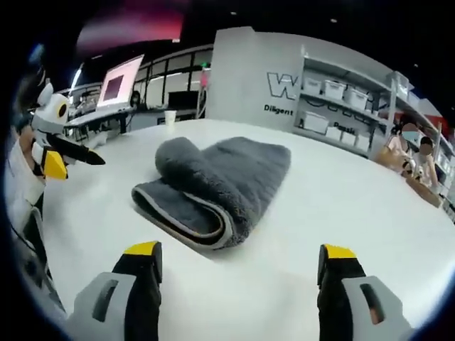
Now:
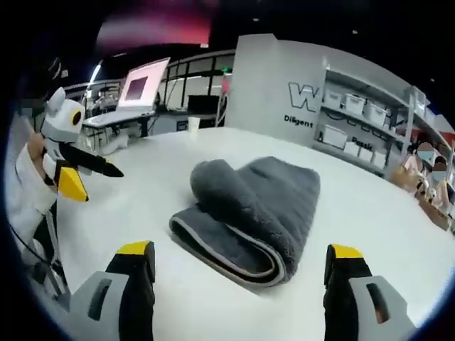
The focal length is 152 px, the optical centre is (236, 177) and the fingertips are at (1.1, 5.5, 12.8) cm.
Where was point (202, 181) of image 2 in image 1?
[163, 156]
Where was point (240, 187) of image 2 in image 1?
[196, 157]
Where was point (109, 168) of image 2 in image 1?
[91, 156]
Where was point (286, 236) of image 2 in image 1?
[237, 195]
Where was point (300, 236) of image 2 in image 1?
[257, 200]
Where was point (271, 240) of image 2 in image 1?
[221, 200]
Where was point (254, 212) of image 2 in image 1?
[203, 175]
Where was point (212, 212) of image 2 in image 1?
[172, 184]
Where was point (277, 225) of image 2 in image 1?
[228, 186]
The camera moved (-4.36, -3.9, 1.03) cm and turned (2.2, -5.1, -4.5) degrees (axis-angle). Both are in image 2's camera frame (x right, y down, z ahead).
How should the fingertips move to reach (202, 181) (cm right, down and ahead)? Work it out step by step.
Same point in image 1: (163, 156)
Lens distortion: too large to triangulate
Depth by eye ≈ 22.4 cm
Right of the camera = (x − centre x) × depth / focal length = (202 − 236) × 22.4 / 152 = -5.0 cm
Down from the camera = (y − centre y) × depth / focal length = (181 − 177) × 22.4 / 152 = 0.6 cm
Offset = (right, down, depth) − fingertips = (-5.0, 0.6, 22.4) − (1.1, 5.5, 12.8) = (-6.1, -4.9, 9.6) cm
Would the fingertips close on that exact spot? no
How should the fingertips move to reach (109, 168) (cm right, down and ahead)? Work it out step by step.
Same point in image 1: (91, 156)
Lens distortion: too large to triangulate
Depth by eye ≈ 20.4 cm
Right of the camera ≈ -23.2 cm
Down from the camera ≈ -1.7 cm
Offset = (right, down, depth) − fingertips = (-23.2, -1.7, 20.4) − (1.1, 5.5, 12.8) = (-24.3, -7.2, 7.6) cm
Would the fingertips close on that exact spot? no
